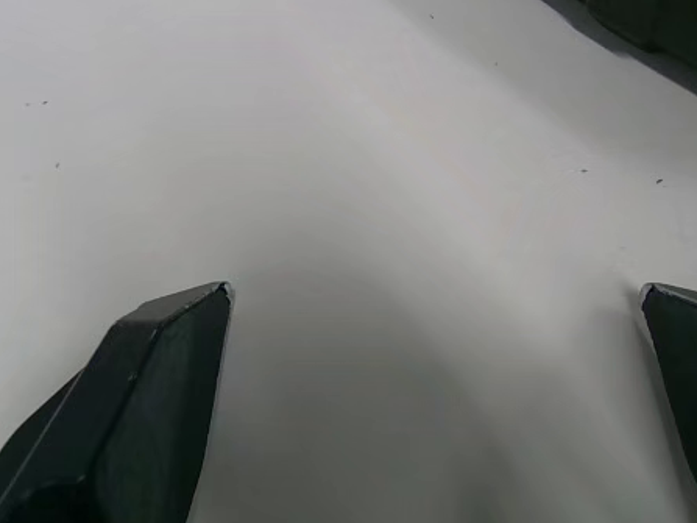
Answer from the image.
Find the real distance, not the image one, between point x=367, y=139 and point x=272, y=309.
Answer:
About 4.5 cm apart.
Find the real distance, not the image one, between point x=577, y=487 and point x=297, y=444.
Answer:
About 4.2 cm apart.
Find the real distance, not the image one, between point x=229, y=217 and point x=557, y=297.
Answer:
About 6.3 cm apart.
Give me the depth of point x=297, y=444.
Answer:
Approximately 9.3 cm.
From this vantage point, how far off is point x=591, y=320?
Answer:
10.2 cm or so.
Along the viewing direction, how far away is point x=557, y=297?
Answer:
Maybe 10.3 cm.
